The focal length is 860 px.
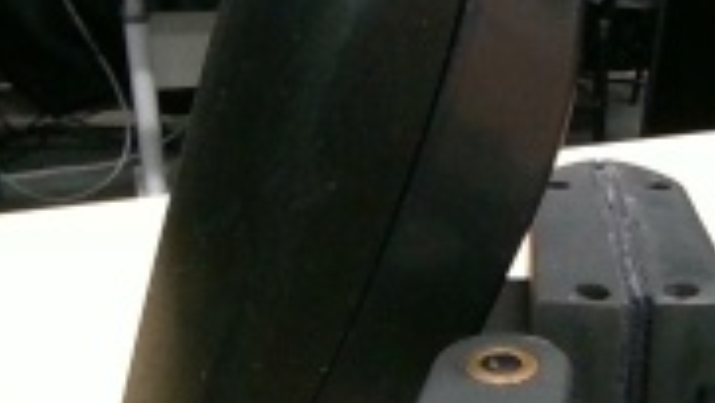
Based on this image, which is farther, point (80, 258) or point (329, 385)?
point (80, 258)

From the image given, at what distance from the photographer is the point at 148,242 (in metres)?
0.500

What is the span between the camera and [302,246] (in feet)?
0.291

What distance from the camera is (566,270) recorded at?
8.9 cm

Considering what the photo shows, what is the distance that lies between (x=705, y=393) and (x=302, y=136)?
47 mm

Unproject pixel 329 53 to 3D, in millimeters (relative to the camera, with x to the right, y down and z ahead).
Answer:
(-2, -15, 89)

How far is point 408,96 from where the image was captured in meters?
0.085

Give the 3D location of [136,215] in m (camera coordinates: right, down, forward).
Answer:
(-0.122, 0.009, 0.527)

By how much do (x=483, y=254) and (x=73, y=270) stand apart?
1.362 feet

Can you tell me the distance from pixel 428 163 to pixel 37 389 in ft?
1.135

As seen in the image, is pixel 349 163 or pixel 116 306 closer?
pixel 349 163

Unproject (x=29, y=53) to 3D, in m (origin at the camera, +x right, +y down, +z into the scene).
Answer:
(-0.692, -0.319, 2.067)

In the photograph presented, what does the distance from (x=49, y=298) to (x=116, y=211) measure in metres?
0.088

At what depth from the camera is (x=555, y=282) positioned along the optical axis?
8.6 centimetres

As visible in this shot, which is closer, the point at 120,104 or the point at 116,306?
the point at 116,306

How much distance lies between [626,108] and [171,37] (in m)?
0.877

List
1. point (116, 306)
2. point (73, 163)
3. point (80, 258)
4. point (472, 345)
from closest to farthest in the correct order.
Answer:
point (472, 345) → point (116, 306) → point (80, 258) → point (73, 163)

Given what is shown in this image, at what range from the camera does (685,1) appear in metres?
1.305

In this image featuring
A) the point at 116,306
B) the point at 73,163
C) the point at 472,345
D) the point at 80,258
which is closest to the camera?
the point at 472,345

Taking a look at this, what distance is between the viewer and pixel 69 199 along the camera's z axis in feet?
6.235

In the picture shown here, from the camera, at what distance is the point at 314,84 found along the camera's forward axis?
3.52 inches

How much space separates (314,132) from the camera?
0.089 meters
